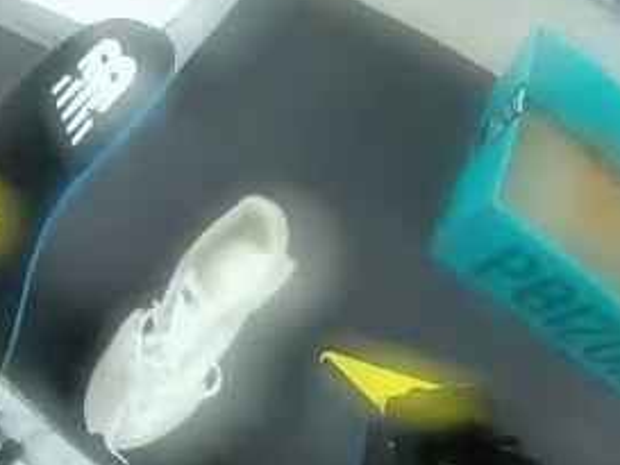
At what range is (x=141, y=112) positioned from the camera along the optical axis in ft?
0.664

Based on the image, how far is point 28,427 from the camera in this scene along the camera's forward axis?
0.956 m

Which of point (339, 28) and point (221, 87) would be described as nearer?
point (221, 87)

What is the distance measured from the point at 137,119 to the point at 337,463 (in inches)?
16.60

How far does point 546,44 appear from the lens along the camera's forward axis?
0.540 m

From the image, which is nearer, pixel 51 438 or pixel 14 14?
pixel 14 14

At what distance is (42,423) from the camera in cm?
96.7

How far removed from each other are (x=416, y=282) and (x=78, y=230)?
15.70 inches

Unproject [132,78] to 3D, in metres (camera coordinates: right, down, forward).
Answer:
(-0.080, -0.072, 0.202)

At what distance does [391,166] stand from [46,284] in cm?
43.7

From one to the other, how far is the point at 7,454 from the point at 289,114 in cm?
101.5

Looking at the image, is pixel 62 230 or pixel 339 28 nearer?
pixel 62 230

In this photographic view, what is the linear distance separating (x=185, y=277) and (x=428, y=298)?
29.4 cm

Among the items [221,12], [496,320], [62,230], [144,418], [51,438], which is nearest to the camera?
[144,418]

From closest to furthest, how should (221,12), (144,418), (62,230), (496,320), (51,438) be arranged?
(144,418), (62,230), (496,320), (221,12), (51,438)

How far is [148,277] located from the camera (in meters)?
0.504

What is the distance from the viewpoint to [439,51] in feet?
2.200

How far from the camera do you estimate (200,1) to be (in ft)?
1.777

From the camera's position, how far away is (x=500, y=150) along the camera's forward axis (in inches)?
17.95

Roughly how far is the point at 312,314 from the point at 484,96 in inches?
15.89

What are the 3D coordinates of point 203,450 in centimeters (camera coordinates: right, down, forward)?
(-9.6, 22.9, 45.7)

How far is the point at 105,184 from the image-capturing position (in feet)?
1.735

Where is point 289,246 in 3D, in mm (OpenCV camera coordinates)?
(-23, 15, 542)
